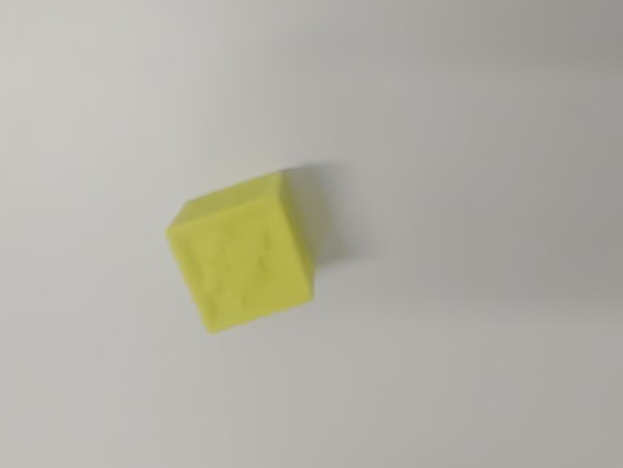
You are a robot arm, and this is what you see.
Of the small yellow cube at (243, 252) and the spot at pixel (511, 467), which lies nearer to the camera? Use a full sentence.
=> Depth-wise, of the small yellow cube at (243, 252) and the spot at pixel (511, 467), the nearer is the small yellow cube at (243, 252).
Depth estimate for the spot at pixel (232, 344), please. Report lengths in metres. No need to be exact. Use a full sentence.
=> The distance from the camera to the spot at pixel (232, 344) comes out to 0.42 m.
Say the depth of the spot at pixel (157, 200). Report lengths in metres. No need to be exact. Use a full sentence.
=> From where the picture was taken, the spot at pixel (157, 200) is about 0.41 m away.
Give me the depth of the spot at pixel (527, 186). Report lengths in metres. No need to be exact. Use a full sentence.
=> The camera sees the spot at pixel (527, 186) at a depth of 0.39 m.
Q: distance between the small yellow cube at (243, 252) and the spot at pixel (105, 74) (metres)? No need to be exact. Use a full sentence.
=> Going straight from the small yellow cube at (243, 252) to the spot at pixel (105, 74) covers 0.12 m.
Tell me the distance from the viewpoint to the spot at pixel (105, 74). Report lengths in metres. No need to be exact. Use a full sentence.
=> The spot at pixel (105, 74) sits 0.39 m from the camera.
